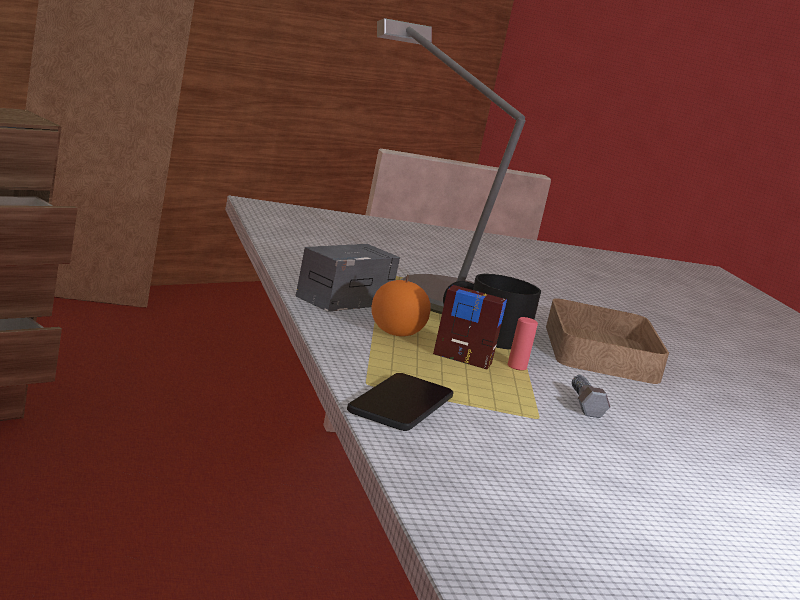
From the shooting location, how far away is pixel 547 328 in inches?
69.25

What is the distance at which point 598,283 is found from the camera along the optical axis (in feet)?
6.968

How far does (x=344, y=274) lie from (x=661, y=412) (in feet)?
1.470

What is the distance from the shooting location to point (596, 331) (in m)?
1.794

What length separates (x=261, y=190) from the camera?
4352 millimetres

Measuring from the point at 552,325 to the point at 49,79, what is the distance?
238.2 centimetres

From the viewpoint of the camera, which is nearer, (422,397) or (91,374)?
(422,397)

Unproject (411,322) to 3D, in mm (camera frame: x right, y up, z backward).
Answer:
(15, -29, -1553)

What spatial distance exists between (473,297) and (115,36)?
2446 mm

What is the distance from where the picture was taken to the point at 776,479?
1.359m

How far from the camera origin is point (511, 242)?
7.574 ft

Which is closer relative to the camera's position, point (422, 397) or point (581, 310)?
point (422, 397)

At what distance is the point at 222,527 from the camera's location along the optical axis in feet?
8.536

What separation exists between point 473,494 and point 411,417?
0.160 metres

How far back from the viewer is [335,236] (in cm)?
205.9

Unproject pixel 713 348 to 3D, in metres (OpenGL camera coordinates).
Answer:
(0.476, -0.074, -1.856)

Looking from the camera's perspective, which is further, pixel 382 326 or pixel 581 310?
pixel 581 310

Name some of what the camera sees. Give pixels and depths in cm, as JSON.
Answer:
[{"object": "box", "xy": [469, 326], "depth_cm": 152.0}, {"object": "tray", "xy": [610, 332], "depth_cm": 179.4}]
